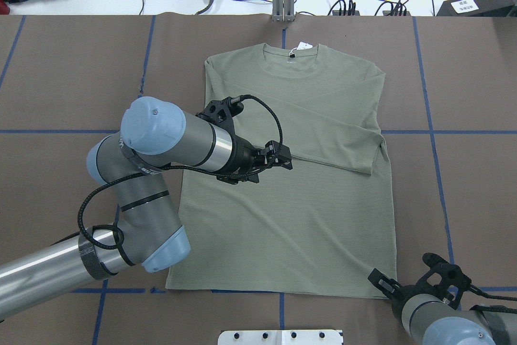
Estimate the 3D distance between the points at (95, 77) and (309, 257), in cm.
77.9
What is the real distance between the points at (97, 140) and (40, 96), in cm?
22.7
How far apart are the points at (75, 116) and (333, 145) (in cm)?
69.8
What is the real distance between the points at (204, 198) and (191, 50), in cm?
46.1
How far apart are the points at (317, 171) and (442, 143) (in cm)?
34.5
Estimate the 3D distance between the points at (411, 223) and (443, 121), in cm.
30.3
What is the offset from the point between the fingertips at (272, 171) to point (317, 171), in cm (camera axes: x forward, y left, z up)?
15.2, -10.6, 0.0
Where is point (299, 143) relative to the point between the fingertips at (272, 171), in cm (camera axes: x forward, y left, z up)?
17.5, -6.1, 7.5
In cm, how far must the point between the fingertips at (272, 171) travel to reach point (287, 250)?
20.3
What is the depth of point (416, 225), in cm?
81.4
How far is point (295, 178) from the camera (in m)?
0.852
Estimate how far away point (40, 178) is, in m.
0.848
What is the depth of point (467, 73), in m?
0.975
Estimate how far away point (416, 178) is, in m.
0.856
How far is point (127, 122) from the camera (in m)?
0.447
